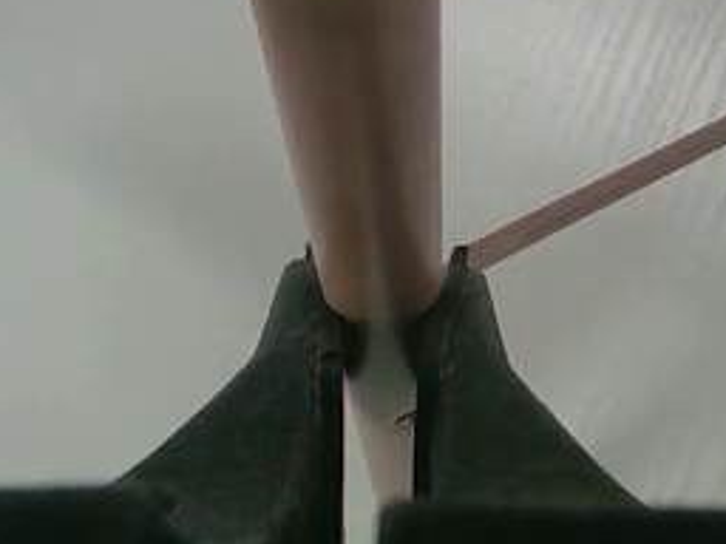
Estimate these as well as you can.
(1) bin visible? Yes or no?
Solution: no
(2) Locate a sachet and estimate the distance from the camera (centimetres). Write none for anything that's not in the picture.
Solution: none
